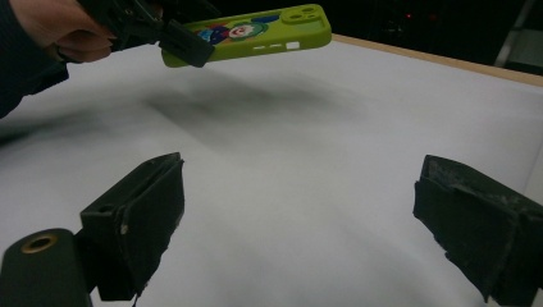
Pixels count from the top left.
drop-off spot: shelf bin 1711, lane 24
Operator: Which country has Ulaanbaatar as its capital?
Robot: Ulaanbaatar is the capital of Mongolia.
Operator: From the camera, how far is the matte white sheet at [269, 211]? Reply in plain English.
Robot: It's about 0.198 m away.
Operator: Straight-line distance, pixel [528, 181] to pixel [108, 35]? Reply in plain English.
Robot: About 0.352 m apart.
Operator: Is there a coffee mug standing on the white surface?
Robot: No, there isn't.
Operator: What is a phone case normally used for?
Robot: It protects a phone from knocks and scratches.
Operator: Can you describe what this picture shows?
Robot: Dark gripper jaws are open over a white surface, while at the top a hand and another dark gripper hold a green phone case with a colorful picture on it.
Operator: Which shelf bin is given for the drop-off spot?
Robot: Shelf bin 1711
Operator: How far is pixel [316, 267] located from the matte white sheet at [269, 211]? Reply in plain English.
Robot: Straight line: 0.051 m.
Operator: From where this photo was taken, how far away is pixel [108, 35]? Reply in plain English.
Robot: I'd estimate 0.230 m.
